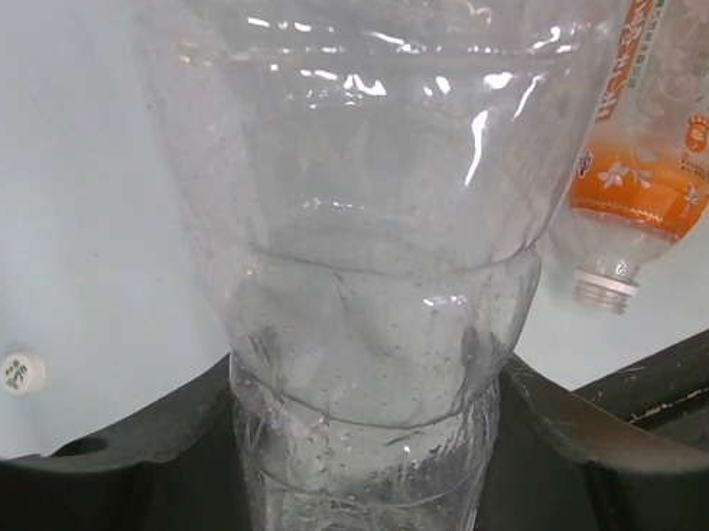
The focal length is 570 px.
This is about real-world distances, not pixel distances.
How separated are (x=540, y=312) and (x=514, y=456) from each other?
0.226m

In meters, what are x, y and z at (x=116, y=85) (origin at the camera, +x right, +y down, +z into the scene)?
(-0.169, -0.127, 0.409)

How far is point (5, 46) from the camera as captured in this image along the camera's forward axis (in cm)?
44.4

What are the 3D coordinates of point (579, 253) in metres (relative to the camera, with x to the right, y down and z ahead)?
(0.121, -0.007, 0.298)

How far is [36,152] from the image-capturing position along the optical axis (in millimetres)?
427

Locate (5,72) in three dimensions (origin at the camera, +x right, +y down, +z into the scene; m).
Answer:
(-0.266, -0.147, 0.442)

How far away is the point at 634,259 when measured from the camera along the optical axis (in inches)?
10.33

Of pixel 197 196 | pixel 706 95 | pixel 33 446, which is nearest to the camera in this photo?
pixel 706 95

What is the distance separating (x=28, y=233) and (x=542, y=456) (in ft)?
1.438

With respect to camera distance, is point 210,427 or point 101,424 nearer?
point 210,427

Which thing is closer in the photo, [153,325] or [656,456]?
[656,456]

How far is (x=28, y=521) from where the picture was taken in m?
0.049

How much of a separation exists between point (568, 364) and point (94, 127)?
35.7cm

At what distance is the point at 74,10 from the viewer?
0.425 metres

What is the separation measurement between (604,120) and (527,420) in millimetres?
219

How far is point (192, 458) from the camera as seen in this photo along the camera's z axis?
0.269ft

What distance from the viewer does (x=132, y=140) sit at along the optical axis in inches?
15.81

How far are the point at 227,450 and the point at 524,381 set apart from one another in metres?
0.056

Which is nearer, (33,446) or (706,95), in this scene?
(706,95)

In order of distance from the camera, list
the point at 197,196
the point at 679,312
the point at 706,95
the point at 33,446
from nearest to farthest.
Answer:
the point at 706,95
the point at 679,312
the point at 197,196
the point at 33,446

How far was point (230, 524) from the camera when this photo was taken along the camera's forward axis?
0.336 feet

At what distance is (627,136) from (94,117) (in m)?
0.353

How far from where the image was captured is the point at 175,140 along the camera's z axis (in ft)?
1.279
